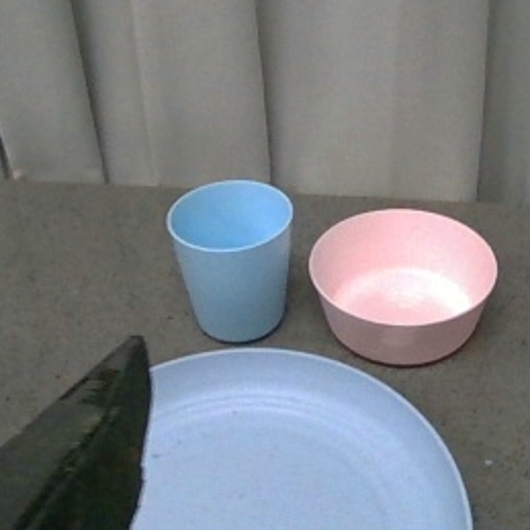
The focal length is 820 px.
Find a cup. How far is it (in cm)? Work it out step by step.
Pixel: (230, 226)
Edge pixels: (179, 261), (287, 261)
Size in pixels = 287 - 179 = 108 px
Physical size ≈ 6.5 cm
Distance from the camera = focal length × physical size / size in pixels = 820 × 6.5 / 108 = 49.4 cm
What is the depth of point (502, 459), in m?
0.44
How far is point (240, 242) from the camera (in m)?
0.54
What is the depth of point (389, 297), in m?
0.56
